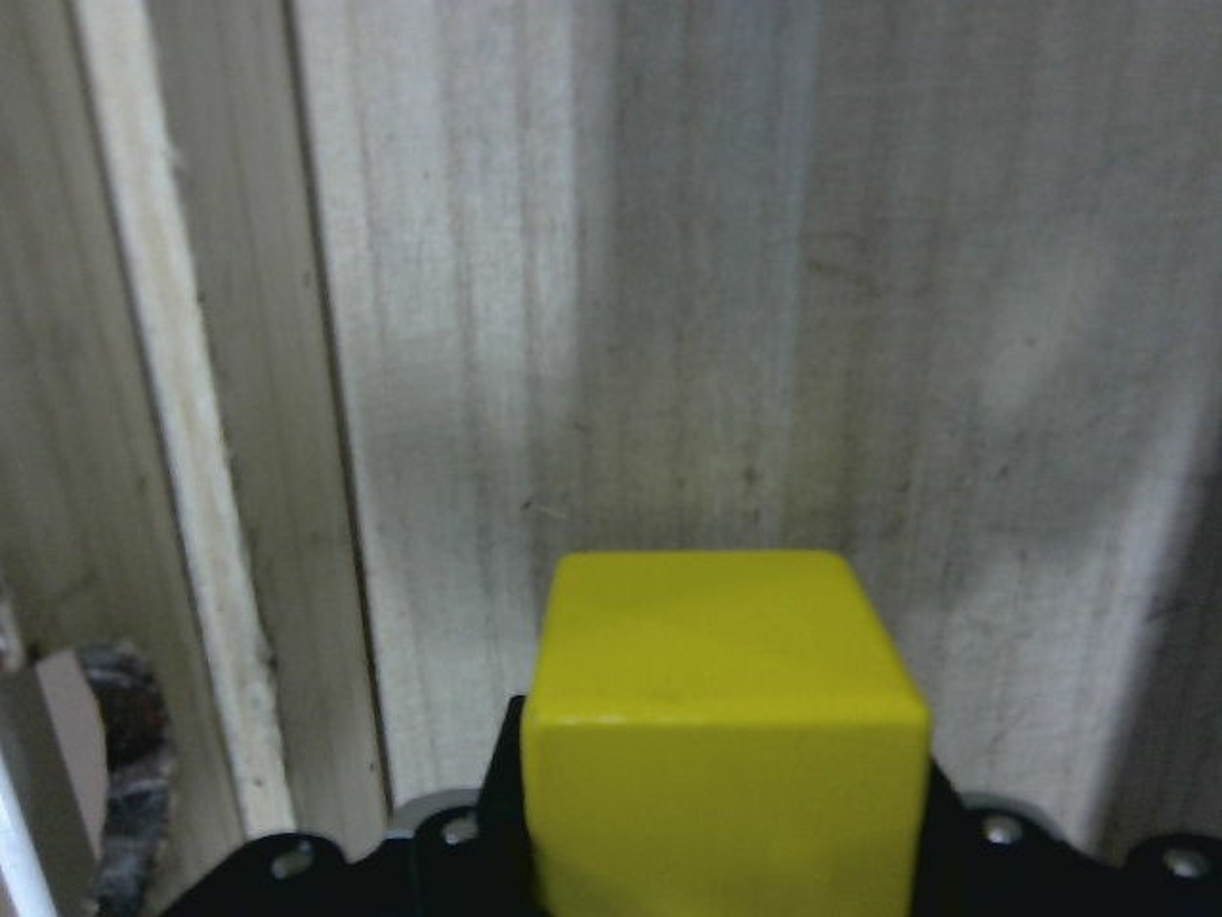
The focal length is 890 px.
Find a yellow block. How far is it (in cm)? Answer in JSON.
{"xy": [728, 721], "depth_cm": 10.8}
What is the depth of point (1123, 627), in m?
0.171
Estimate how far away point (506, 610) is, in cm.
17.3
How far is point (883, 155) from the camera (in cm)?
14.0
